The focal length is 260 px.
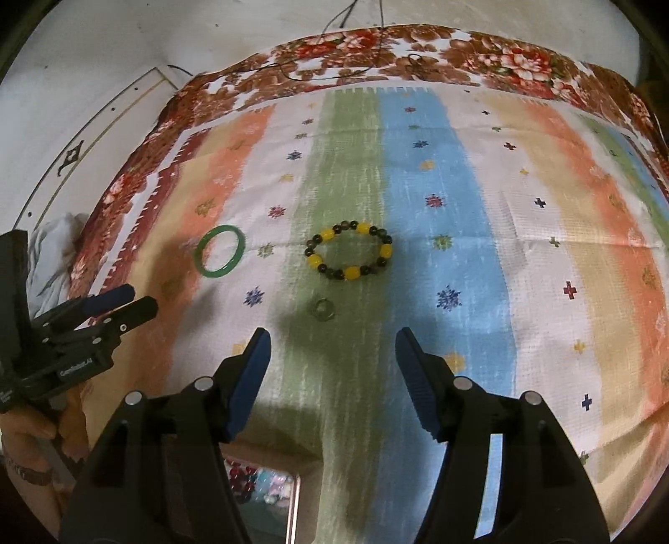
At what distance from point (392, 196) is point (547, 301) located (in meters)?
0.206

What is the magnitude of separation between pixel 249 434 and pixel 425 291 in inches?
8.09

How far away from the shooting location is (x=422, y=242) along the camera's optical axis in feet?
0.807

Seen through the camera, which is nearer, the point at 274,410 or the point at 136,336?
the point at 274,410

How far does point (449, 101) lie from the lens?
0.377 m

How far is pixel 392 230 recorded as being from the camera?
261mm

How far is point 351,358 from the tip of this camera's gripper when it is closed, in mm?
87

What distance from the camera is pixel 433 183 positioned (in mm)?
281

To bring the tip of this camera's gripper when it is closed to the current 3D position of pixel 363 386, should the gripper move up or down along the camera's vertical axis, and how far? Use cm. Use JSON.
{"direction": "down", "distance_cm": 5.7}

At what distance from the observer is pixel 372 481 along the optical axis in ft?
0.486

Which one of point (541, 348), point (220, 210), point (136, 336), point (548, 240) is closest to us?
point (541, 348)

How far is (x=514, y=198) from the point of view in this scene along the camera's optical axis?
9.60 inches

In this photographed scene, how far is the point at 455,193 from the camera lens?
266 mm

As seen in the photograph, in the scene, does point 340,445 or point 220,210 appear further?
point 220,210

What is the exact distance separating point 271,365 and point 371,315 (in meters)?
0.100

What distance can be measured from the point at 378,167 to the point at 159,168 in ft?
1.749

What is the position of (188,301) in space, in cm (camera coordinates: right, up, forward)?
(-17.4, -3.7, 27.0)

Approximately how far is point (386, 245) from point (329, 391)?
0.478 feet

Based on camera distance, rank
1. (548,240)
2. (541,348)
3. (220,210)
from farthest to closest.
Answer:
(220,210) → (548,240) → (541,348)

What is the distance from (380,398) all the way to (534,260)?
0.204 m

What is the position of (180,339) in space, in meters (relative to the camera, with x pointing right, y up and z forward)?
(-0.174, -0.077, 0.246)

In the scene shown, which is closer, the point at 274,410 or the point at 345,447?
the point at 345,447

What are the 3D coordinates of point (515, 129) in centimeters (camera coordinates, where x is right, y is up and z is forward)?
(31.1, 24.3, 30.7)

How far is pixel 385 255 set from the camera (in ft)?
0.803

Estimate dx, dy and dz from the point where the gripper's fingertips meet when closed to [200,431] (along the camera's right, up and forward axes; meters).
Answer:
(-0.037, -0.007, -0.077)

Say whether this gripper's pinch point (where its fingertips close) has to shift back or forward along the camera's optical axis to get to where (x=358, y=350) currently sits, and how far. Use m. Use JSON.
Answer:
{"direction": "forward", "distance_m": 0.079}

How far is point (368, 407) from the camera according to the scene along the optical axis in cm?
18.3
